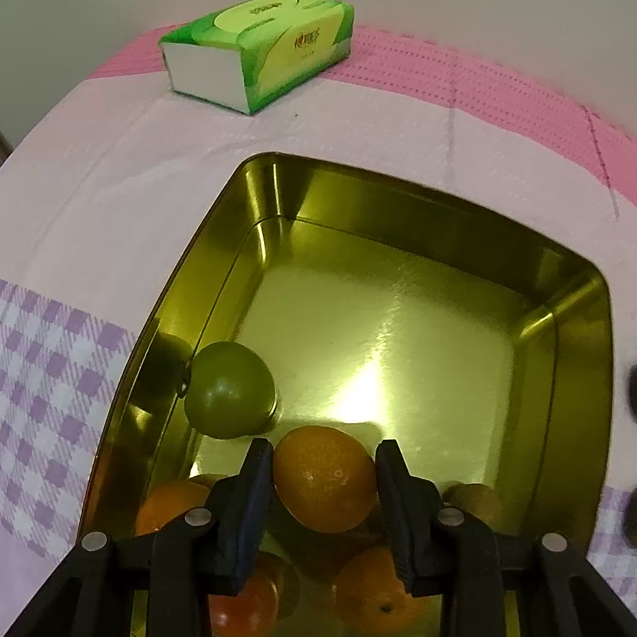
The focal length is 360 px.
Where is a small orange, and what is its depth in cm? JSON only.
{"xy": [322, 470], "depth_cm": 10.9}
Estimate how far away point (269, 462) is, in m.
0.112
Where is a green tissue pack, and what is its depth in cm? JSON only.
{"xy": [268, 55], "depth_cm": 17.5}
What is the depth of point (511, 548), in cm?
6.7
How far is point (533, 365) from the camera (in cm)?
16.2
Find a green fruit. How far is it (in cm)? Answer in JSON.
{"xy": [233, 392], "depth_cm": 12.4}
